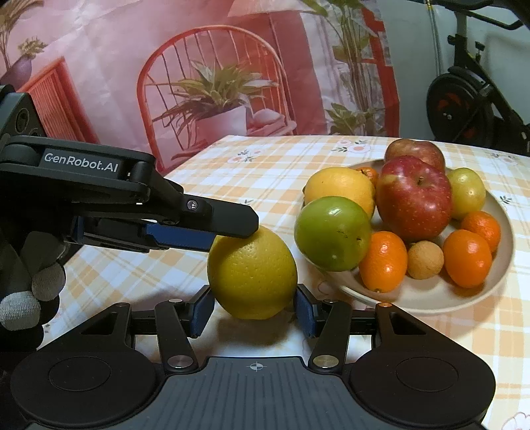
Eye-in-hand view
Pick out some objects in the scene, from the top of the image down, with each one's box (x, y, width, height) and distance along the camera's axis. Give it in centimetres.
- red apple: [384, 139, 61, 34]; 17.5 cm
- red apple: [376, 155, 76, 87]; 13.8 cm
- white round plate: [324, 159, 190, 156]; 13.0 cm
- small orange fruit: [355, 166, 24, 21]; 22.0 cm
- green round fruit: [294, 196, 77, 76]; 13.2 cm
- small orange fruit: [359, 231, 49, 62]; 13.7 cm
- small brown round fruit: [407, 240, 37, 40]; 13.3 cm

